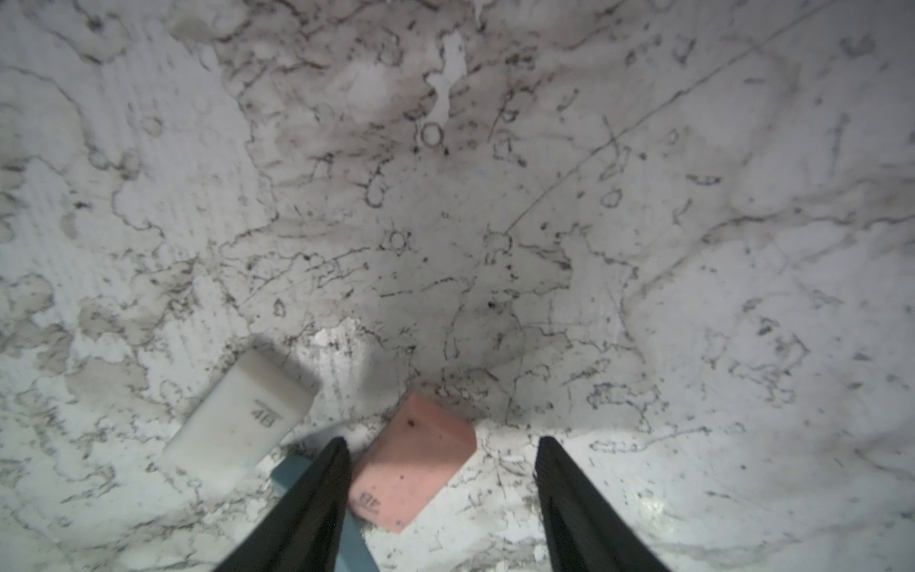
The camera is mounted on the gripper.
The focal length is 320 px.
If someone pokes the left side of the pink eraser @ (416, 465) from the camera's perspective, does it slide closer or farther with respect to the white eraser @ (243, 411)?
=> Farther
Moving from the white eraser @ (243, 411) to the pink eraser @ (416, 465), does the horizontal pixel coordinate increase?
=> Yes
